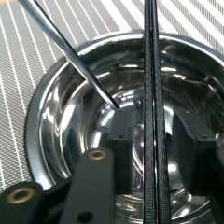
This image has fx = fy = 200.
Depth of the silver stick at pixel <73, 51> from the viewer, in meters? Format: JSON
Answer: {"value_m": 0.134}
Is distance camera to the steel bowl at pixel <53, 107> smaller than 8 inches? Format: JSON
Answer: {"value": true}
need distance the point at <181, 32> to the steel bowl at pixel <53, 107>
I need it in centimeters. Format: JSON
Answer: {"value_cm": 16.8}
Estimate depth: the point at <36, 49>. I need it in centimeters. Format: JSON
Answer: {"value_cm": 21.4}
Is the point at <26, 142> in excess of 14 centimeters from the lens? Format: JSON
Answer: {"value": false}
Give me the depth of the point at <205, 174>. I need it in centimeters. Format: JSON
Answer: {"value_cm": 7.2}
